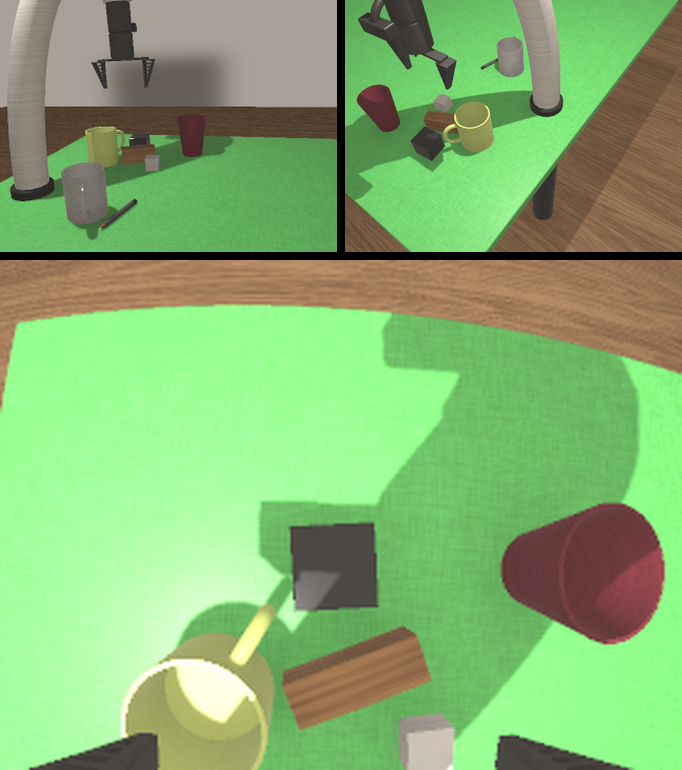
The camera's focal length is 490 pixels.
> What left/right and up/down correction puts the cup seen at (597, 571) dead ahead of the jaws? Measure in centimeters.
right 19.6 cm / up 5.0 cm
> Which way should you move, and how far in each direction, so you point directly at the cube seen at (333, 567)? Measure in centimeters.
right 1.0 cm / up 5.3 cm
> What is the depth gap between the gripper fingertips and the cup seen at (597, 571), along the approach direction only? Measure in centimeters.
15.9 cm
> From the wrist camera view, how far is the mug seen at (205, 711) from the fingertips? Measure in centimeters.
21.6 cm
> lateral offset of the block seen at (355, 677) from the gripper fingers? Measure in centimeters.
right 2.5 cm
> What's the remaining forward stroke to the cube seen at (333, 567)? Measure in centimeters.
15.0 cm
